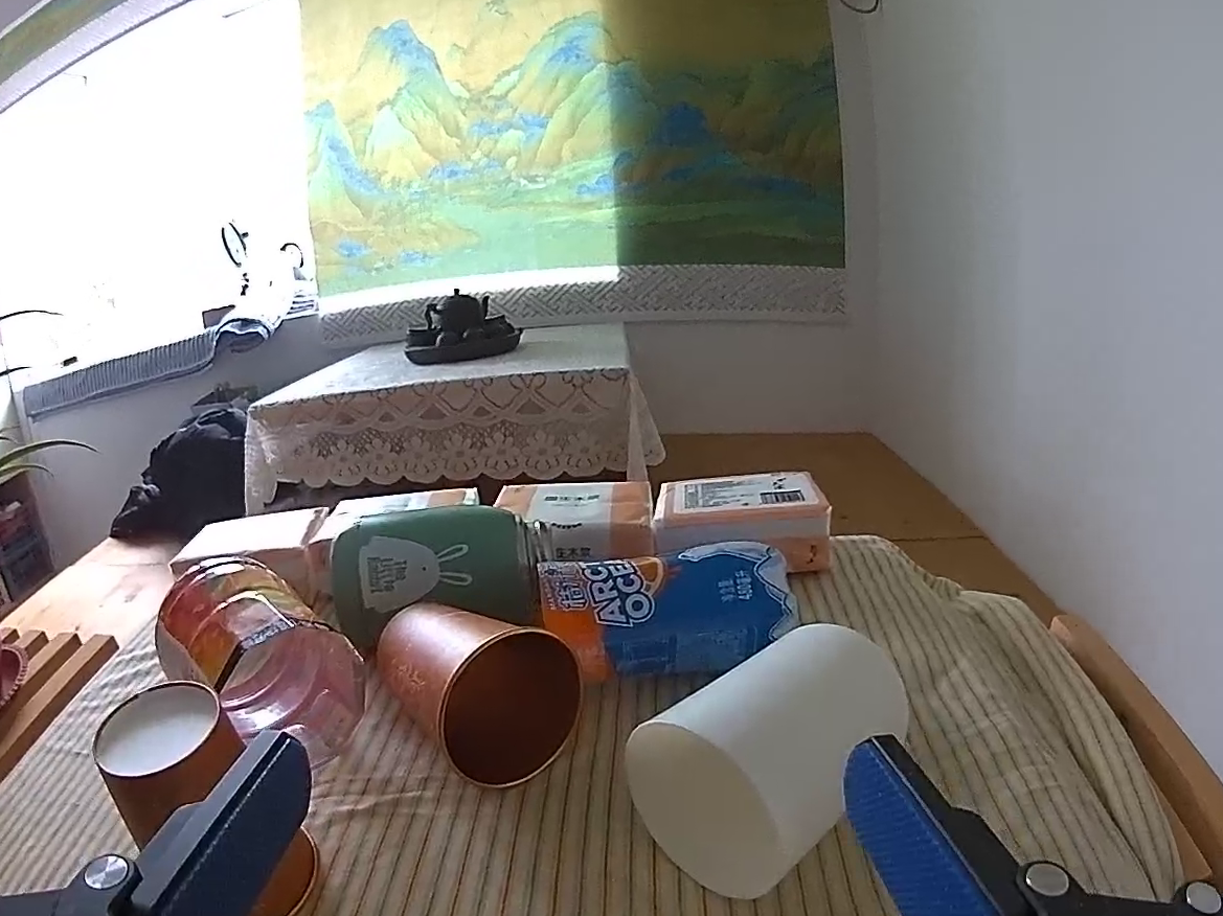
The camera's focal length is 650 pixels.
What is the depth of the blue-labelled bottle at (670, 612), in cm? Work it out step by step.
Actual size ≈ 6.0 cm
Edge pixels: (664, 556), (678, 675)
Size in the image = sqrt((678 - 664)^2 + (675 - 556)^2) = 120 px
Depth = focal length * actual size / size in the image = 650 * 6.0 / 120 = 32.5 cm
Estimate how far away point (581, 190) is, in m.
1.502
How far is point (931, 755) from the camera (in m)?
0.257
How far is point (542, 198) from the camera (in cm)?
151.5
